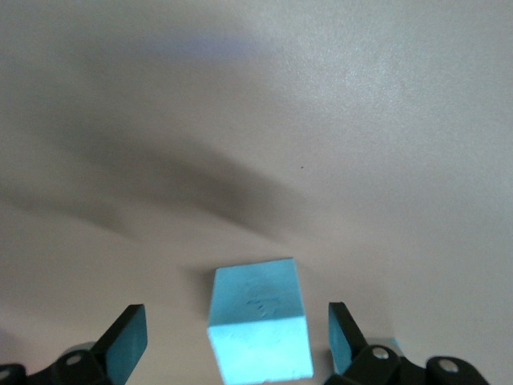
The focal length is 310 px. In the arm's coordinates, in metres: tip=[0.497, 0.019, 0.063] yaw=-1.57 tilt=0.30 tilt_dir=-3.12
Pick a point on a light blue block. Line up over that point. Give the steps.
Light blue block: at (260, 329)
Where the gripper would land: (241, 237)
Offset right in the image ≈ 0.012 m
Offset up in the image ≈ -0.032 m
Image right, in the arm's axes = (cos(yaw), sin(yaw)) = (cos(-1.57), sin(-1.57)) = (0.001, -1.000)
Image up, in the arm's axes = (-sin(yaw), cos(yaw)) = (1.000, 0.001)
Move = offset right × image right + offset up × image up = 0.012 × (0.001, -1.000) + (-0.032) × (1.000, 0.001) = (-0.032, -0.012) m
New position = tip + move = (0.497, 0.019) + (-0.032, -0.012) = (0.465, 0.007) m
Length of the move = √((-0.032)² + (-0.012)²) = 0.034 m
Lined up before moving (within 0.02 m)? 0.034 ≥ 0.02, so no
